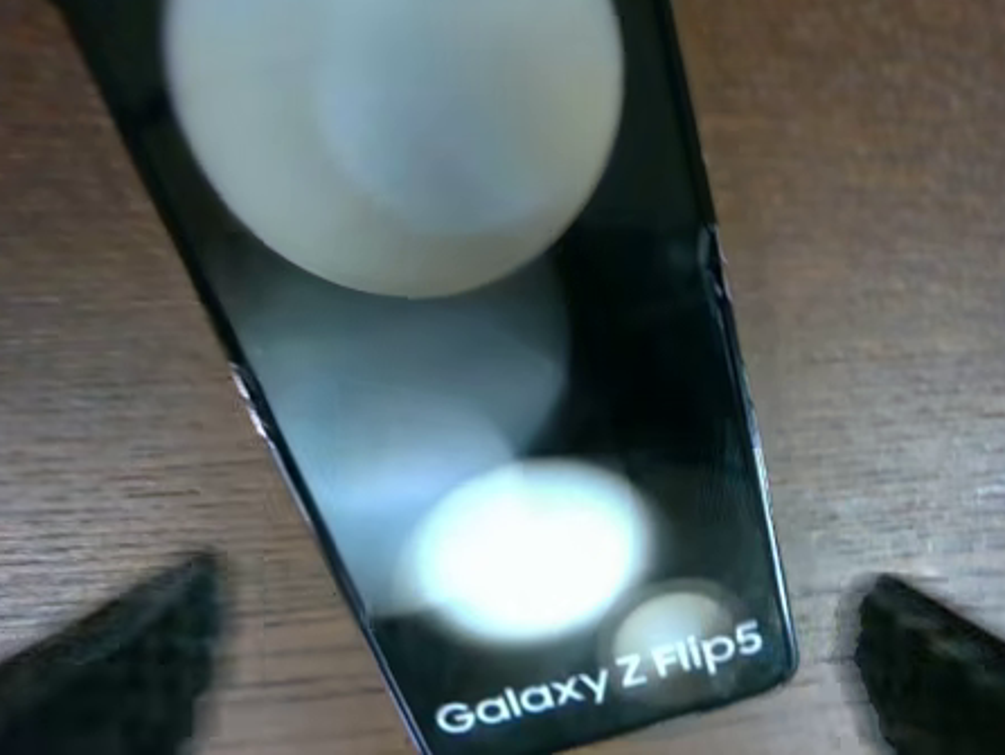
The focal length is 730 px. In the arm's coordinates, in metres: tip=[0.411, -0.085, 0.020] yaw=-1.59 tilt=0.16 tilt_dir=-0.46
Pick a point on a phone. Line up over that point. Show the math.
Phone: pixel (510, 427)
Spot straight below the gripper: (538, 515)
Offset right in the picture ≈ -0.004 m
Offset up in the picture ≈ 0.016 m
Picture right, in the arm's axes = (cos(yaw), sin(yaw)) = (cos(-1.59), sin(-1.59)) = (-0.019, -1.000)
Picture up, in the arm's axes = (-sin(yaw), cos(yaw)) = (1.000, -0.019)
Move = offset right × picture right + offset up × picture up = -0.004 × (-0.019, -1.000) + 0.016 × (1.000, -0.019) = (0.016, 0.004) m
New position = tip + move = (0.411, -0.085) + (0.016, 0.004) = (0.427, -0.081) m
Distance to move = √(0.016² + 0.004²) = 0.016 m
Lined up before moving (within 0.02 m)? 0.016 < 0.02, so yes
